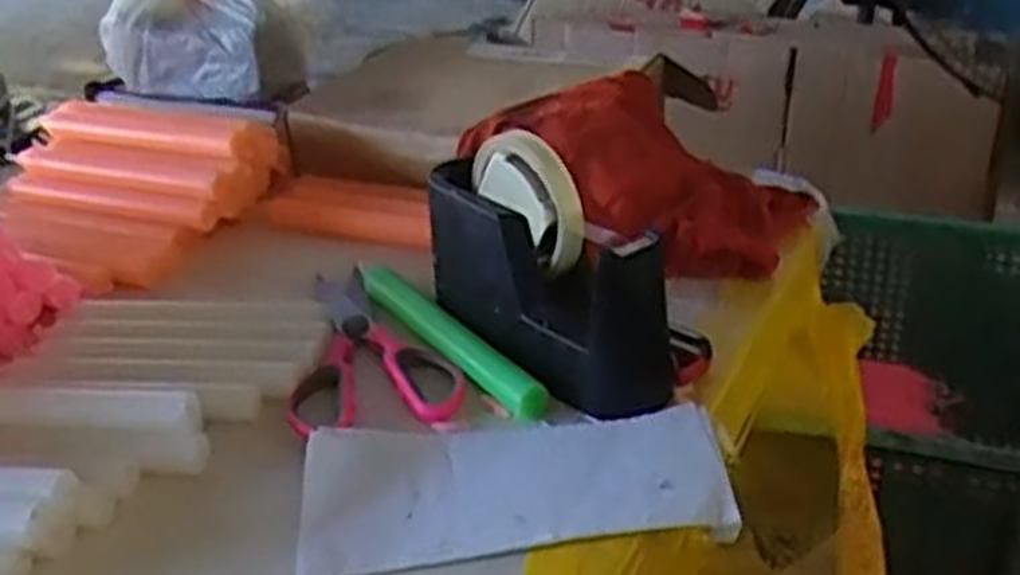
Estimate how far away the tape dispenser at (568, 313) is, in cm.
63.4
